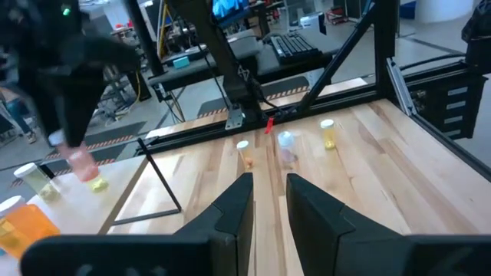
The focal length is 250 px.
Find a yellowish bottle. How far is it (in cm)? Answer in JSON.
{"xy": [327, 127], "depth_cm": 51.3}
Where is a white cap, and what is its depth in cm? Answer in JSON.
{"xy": [29, 167], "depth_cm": 37.0}
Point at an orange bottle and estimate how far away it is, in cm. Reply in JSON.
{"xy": [26, 226], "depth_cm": 26.5}
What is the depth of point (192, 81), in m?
0.982
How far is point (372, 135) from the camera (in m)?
0.537
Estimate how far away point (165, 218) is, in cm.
50.0
